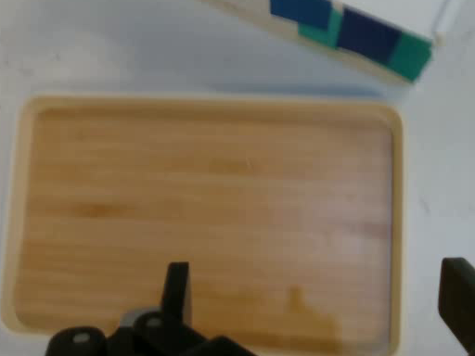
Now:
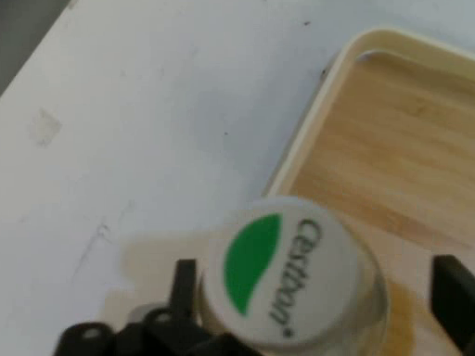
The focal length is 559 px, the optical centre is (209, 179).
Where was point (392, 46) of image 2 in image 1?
[53, 102]
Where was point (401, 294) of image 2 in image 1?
[108, 252]
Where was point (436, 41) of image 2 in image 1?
[74, 90]
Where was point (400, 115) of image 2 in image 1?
[73, 143]
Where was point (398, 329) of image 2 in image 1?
[114, 274]
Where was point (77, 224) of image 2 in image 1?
out of view
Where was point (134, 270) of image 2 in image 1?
out of view
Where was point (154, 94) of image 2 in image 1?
out of view
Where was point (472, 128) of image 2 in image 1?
[116, 135]
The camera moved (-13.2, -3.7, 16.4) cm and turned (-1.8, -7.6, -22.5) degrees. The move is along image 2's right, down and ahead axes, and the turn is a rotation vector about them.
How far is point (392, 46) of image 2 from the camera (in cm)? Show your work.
In image 1: (53, 102)
Lens distortion: small
With the camera's turn undone = (53, 102) rotated by (1.8, 7.6, 22.5) degrees = (172, 48)
Parallax in x = 172 − 392 = -220 px
Pixels from centre = 172 − 209 = -37 px
Depth = (focal length × move right − pixels from centre × move ahead) / parallax = (559 × (-13.2) − (-37) × 16.4) / (-220) = (-7378.8 − (-606.8)) / (-220) = -6772 / (-220) = 30.8 cm
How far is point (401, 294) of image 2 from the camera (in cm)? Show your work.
In image 1: (108, 252)
Lens distortion: small
With the camera's turn undone = (108, 252) rotated by (1.8, 7.6, 22.5) degrees = (165, 204)
Parallax in x = 165 − 401 = -236 px
Pixels from centre = 165 − 209 = -44 px
Depth = (focal length × move right − pixels from centre × move ahead) / parallax = (559 × (-13.2) − (-44) × 16.4) / (-236) = (-7378.8 − (-721.6)) / (-236) = -6657.2 / (-236) = 28.2 cm
